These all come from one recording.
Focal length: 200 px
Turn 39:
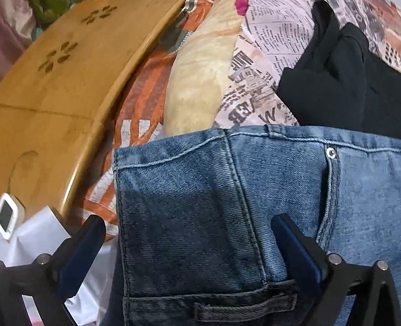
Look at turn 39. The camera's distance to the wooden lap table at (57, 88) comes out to 194 millimetres.
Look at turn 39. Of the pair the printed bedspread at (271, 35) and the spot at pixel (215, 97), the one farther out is the printed bedspread at (271, 35).
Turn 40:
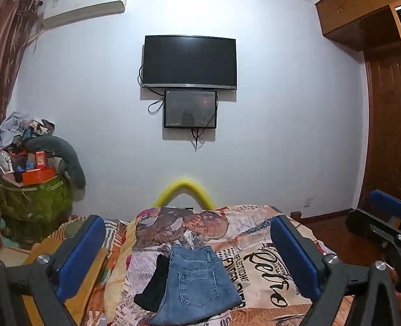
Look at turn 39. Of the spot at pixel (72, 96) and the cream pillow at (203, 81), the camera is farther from the spot at pixel (72, 96).
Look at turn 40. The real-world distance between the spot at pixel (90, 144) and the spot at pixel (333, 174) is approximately 2441 millimetres.
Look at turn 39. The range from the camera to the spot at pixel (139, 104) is 220 millimetres.
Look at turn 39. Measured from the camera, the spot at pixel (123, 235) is 104 millimetres away.
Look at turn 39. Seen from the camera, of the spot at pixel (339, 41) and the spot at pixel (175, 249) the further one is the spot at pixel (339, 41).
